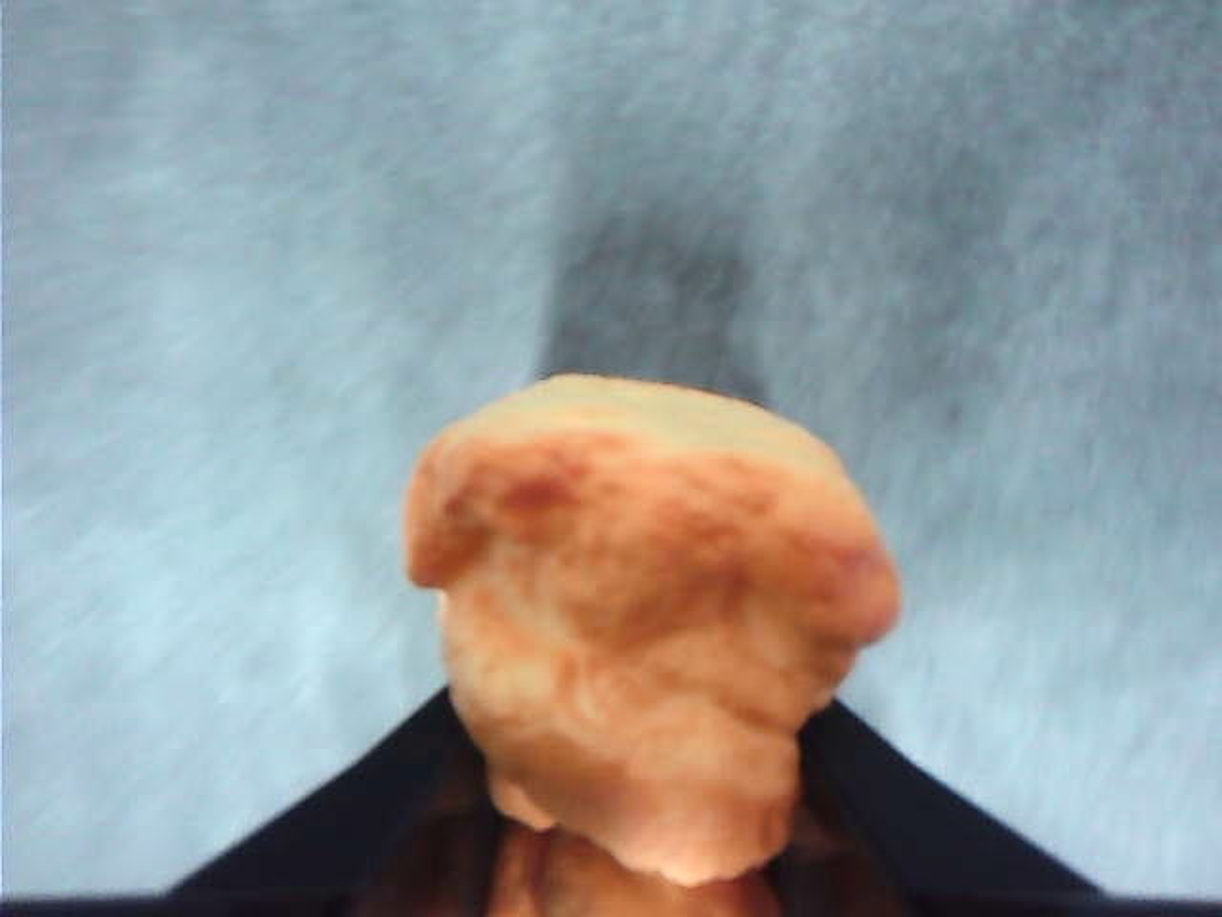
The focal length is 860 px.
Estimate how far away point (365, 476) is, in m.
0.141
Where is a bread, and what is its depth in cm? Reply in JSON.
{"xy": [650, 640], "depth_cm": 7.9}
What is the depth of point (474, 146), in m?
0.121
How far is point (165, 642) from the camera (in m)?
0.159
